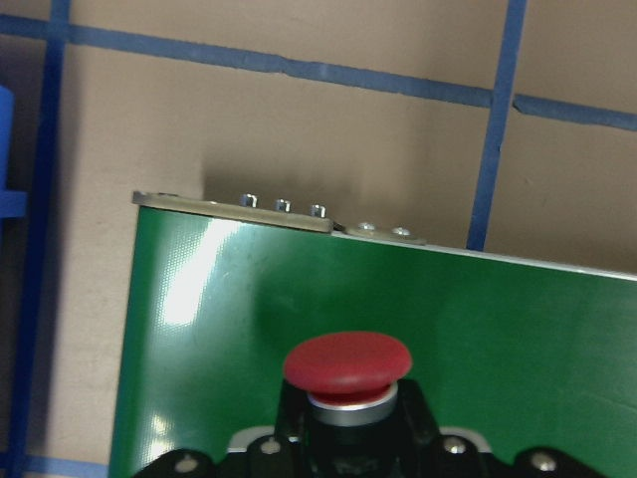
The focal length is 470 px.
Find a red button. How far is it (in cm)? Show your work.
Pixel: (345, 360)
Opposite edges: (284, 366), (411, 366)
Apparent size = 411 - 284 = 127 px
Physical size ~ 4.0 cm
Depth = focal length * physical size / apparent size = 470 * 4.0 / 127 = 14.8 cm
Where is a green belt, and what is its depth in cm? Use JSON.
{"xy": [190, 279], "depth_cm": 19.8}
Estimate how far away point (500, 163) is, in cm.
26.5
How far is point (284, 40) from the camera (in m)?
0.254
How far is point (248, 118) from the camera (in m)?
0.257
